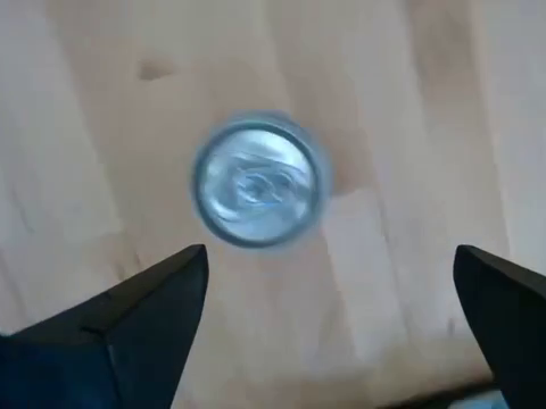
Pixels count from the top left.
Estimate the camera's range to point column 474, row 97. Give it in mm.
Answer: Roughly 261 mm from the viewpoint.
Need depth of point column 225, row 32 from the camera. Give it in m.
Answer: Its depth is about 0.256 m.
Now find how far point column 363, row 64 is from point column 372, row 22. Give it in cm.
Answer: Close to 2.9 cm.
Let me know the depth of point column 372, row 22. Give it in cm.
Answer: Estimated at 25.3 cm.
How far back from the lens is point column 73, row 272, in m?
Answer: 0.288 m or so.
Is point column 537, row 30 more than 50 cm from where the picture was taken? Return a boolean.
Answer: False
